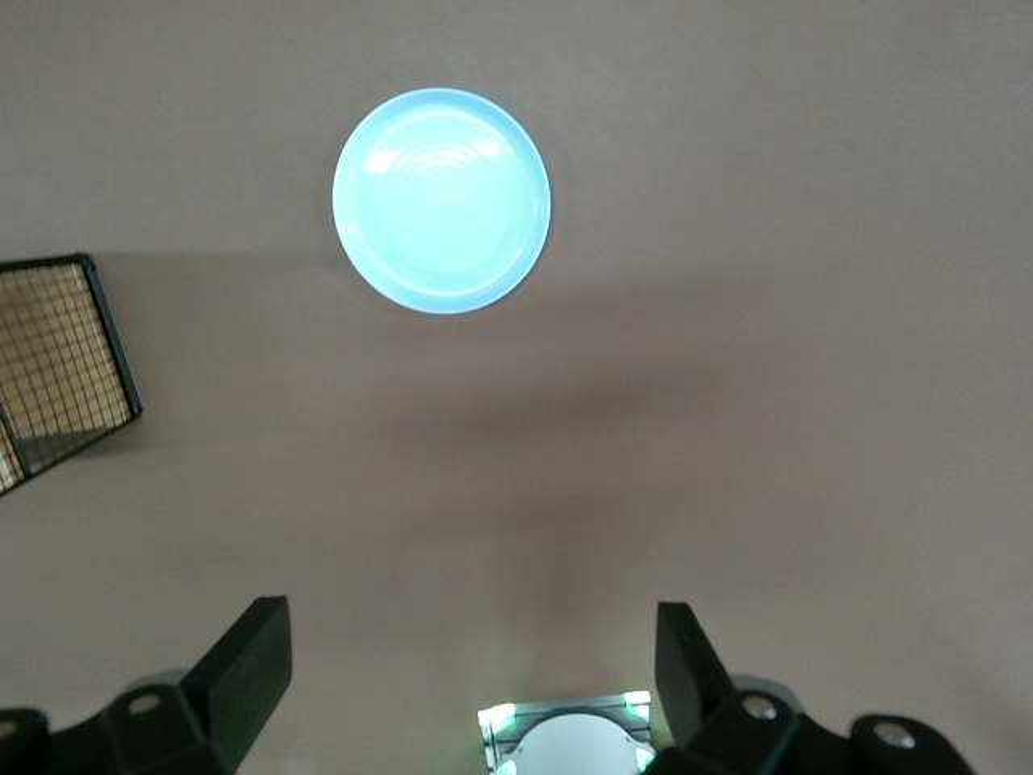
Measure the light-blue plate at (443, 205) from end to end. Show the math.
Actual size ≈ 18.6 cm
Edge pixels: (441, 89), (441, 312)
Size in pixels = 312 − 89 = 223 px
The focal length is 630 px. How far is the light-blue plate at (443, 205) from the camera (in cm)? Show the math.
Depth = focal length × actual size ÷ size in pixels = 630 × 18.6 ÷ 223 = 52.5 cm
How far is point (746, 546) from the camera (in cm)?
65.6
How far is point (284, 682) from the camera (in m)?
0.146
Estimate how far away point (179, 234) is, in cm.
55.6
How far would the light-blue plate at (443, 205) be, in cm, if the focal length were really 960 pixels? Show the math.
Depth = focal length × actual size ÷ size in pixels = 960 × 18.6 ÷ 223 = 80.1 cm
